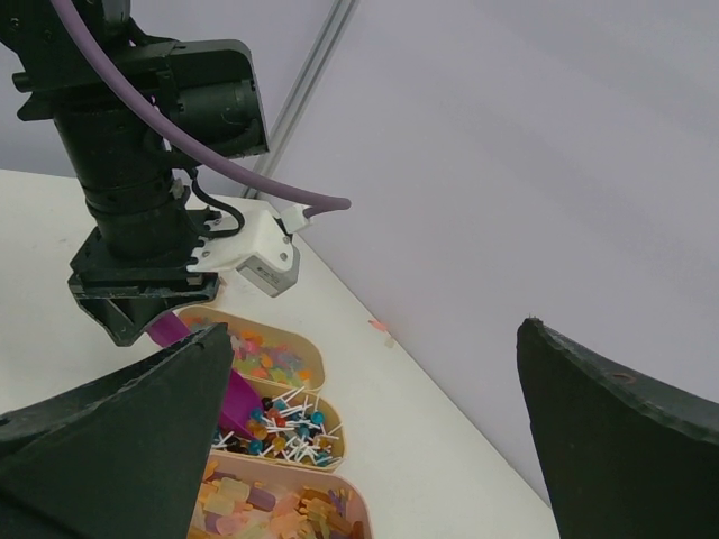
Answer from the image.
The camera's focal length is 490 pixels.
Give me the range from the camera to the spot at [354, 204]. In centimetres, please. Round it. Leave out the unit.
91
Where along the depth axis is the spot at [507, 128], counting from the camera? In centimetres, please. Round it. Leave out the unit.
72
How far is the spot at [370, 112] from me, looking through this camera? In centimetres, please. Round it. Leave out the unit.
89
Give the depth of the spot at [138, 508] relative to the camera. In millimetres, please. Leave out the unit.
91
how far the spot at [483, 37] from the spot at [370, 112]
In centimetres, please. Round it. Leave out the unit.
24
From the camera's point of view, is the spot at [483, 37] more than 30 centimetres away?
Yes
